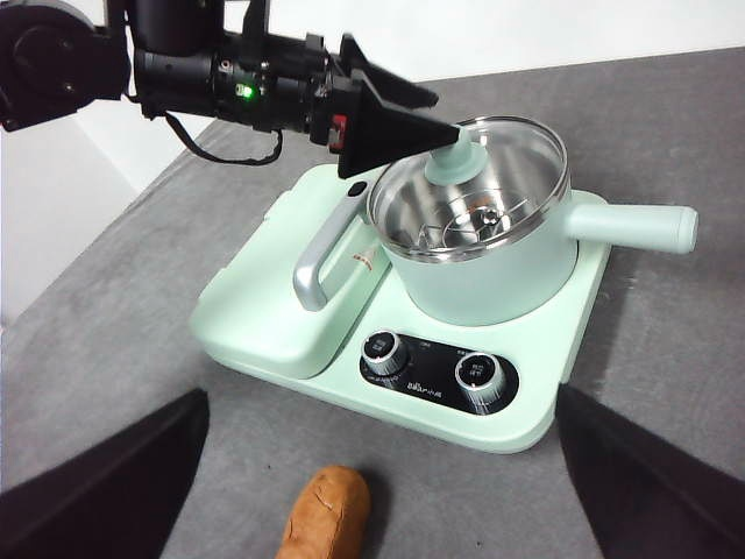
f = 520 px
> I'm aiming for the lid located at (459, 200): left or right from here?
right
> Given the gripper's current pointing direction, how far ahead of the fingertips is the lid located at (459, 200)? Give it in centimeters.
29.8
